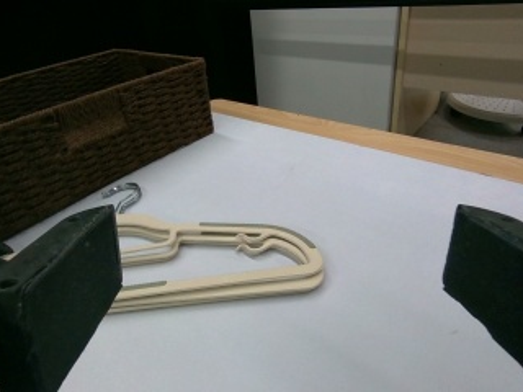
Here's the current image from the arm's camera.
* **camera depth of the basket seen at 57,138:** 16 inches.
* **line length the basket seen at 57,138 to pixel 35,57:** 35 inches.
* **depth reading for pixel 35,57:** 42 inches.
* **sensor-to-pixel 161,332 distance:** 11 inches.
